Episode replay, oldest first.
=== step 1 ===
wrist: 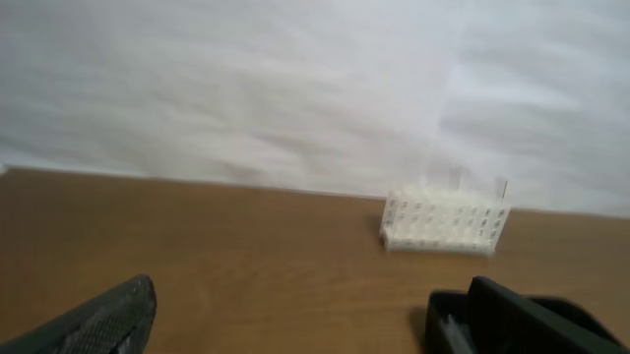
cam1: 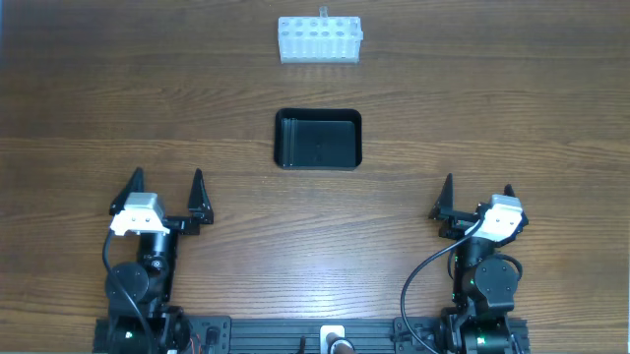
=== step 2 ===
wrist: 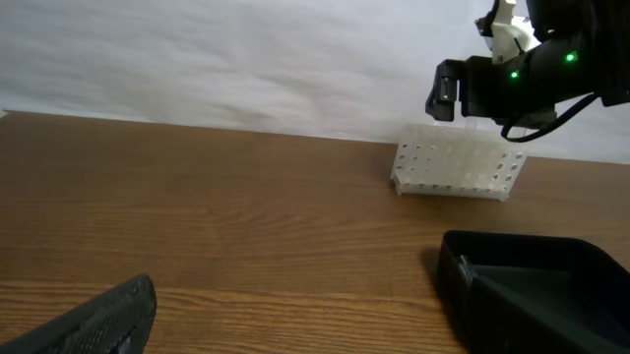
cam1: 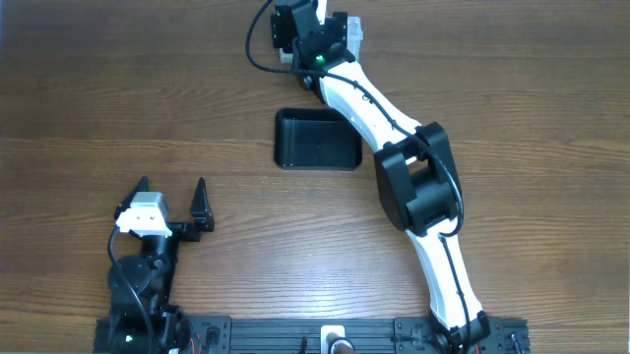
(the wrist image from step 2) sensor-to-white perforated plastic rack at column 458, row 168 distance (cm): 47.0
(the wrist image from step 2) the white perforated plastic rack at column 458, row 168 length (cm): 18.6
